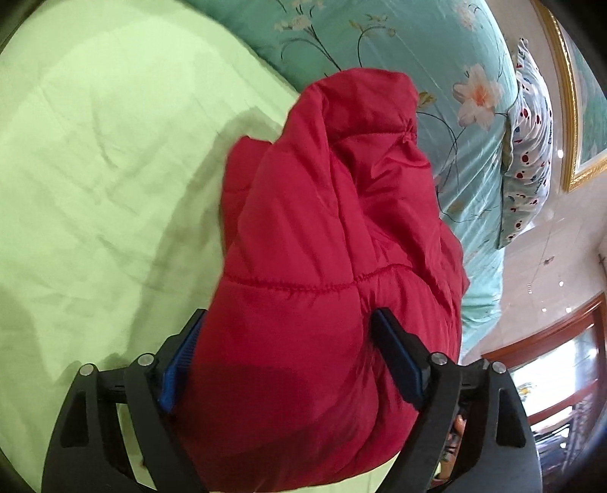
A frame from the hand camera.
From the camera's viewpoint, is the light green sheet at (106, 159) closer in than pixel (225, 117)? Yes.
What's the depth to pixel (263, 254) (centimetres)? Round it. In camera coordinates, pixel (263, 254) has a depth of 9 cm.
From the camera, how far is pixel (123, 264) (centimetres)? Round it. Pixel (123, 264) lies at roughly 10 cm from the camera.
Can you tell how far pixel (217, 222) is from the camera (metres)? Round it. Along the camera's viewing axis, pixel (217, 222) is 0.15 m out.
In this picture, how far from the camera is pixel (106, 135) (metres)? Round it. From the viewpoint of this photo, pixel (106, 135) is 0.09 m away.
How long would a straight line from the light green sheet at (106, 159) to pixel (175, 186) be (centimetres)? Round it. The distance separating the light green sheet at (106, 159) and pixel (175, 186) is roughly 5 cm.
